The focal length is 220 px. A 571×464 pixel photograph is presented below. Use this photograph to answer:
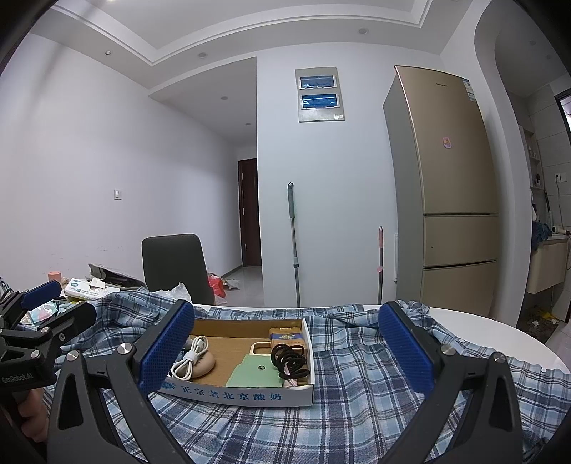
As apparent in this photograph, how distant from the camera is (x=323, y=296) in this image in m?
1.48

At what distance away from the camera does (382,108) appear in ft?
4.19

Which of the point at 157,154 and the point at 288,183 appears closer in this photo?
the point at 288,183

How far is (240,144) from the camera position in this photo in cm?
406.2

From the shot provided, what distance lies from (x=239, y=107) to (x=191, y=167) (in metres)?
1.05

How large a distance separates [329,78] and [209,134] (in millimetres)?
2405

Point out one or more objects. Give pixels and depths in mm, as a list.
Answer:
- box [236,393]: 202 mm

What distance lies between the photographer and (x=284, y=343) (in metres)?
0.29

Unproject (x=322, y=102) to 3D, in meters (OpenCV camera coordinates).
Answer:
(0.273, -0.992, 1.361)

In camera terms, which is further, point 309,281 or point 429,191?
point 309,281

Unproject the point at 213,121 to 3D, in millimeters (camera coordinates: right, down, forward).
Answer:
(-1074, -1756, 2847)

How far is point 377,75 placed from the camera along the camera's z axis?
49.03 inches

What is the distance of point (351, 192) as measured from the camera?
4.567ft

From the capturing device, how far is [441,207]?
0.83 m

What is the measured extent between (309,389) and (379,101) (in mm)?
1726

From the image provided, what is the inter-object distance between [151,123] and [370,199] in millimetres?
2298

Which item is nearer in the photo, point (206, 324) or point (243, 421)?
point (243, 421)

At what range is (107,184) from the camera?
1.38 metres
